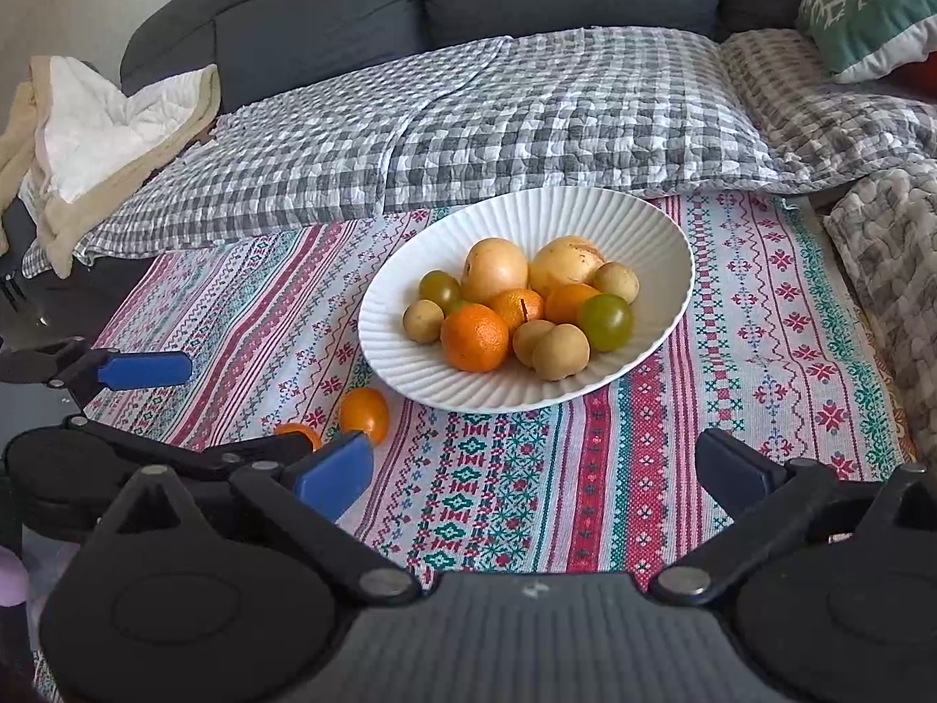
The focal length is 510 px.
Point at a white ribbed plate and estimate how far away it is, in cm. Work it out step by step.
Pixel: (634, 233)
Endpoints: (362, 347), (691, 252)
Span in pixels = √((691 - 362)² + (347 - 252)²) = 342 px
Real span ≈ 20.4 cm
Distance from the camera = focal length · real span / span in pixels = 510 · 20.4 / 342 = 30.4 cm
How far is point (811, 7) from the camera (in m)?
0.456
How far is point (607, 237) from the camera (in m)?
0.349
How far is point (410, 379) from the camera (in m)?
0.268
